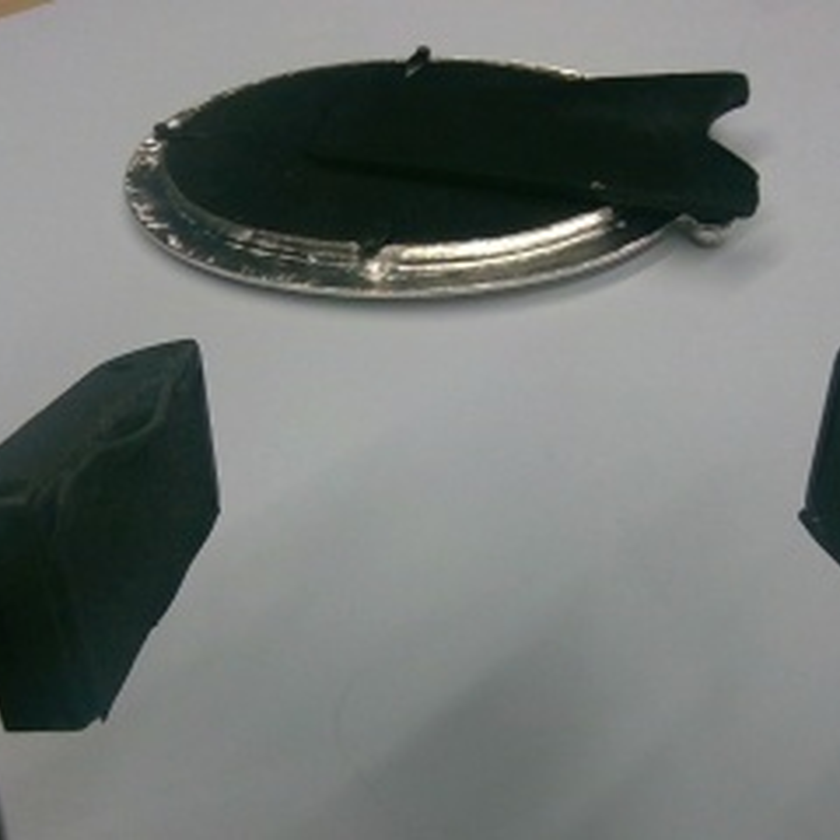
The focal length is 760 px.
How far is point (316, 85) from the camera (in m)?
0.26
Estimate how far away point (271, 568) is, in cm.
14.3
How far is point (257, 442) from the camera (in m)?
0.16
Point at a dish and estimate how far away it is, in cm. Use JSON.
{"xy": [316, 264], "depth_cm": 19.7}
